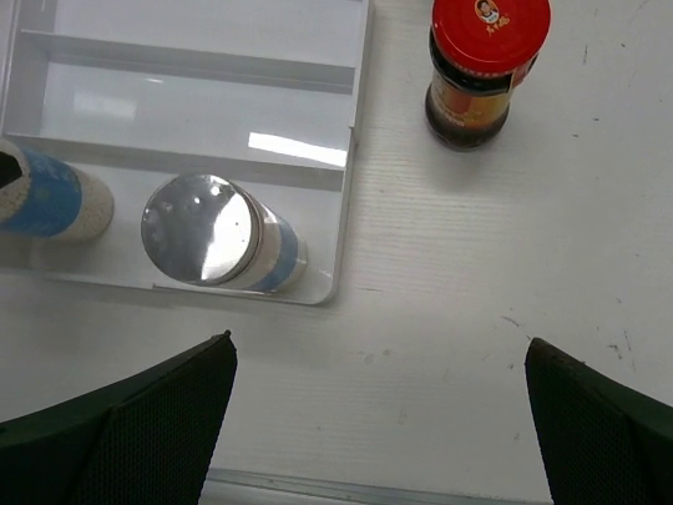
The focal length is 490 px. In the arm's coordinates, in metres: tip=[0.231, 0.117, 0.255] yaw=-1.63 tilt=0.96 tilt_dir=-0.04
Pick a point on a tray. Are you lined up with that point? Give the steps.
Tray: at (142, 86)
Where the gripper would land if lowered vertically: (401, 337)
Gap right in the picture: about -0.215 m
Gap up in the picture: about 0.206 m
Picture right, in the arm's axes = (cos(yaw), sin(yaw)) = (cos(-1.63), sin(-1.63)) = (-0.059, -0.998)
Picture up, in the arm's axes = (-sin(yaw), cos(yaw)) = (0.998, -0.059)
Move = gap right * picture right + gap up * picture up = -0.215 * (-0.059, -0.998) + 0.206 * (0.998, -0.059) = (0.218, 0.202) m
Target = tip + move = (0.231, 0.117) + (0.218, 0.202) = (0.449, 0.319) m
Distance to move = sqrt(0.218^2 + 0.202^2) = 0.297 m
Lined up (within 0.02 m)? 0.297 >= 0.02, so no
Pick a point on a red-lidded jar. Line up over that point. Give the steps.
Red-lidded jar: at (489, 31)
Where the gripper would land if lowered vertically: (401, 337)
Gap right in the picture: about 0.051 m
Gap up in the picture: about 0.170 m
Picture right, in the arm's axes = (cos(yaw), sin(yaw)) = (cos(-1.63), sin(-1.63)) = (-0.059, -0.998)
Picture up, in the arm's axes = (-sin(yaw), cos(yaw)) = (0.998, -0.059)
Move = gap right * picture right + gap up * picture up = 0.051 * (-0.059, -0.998) + 0.170 * (0.998, -0.059) = (0.167, -0.061) m
Target = tip + move = (0.231, 0.117) + (0.167, -0.061) = (0.398, 0.056) m
Distance to move = sqrt(0.167^2 + (-0.061)^2) = 0.178 m
Lined up already (within 0.02 m)? 0.178 >= 0.02, so no
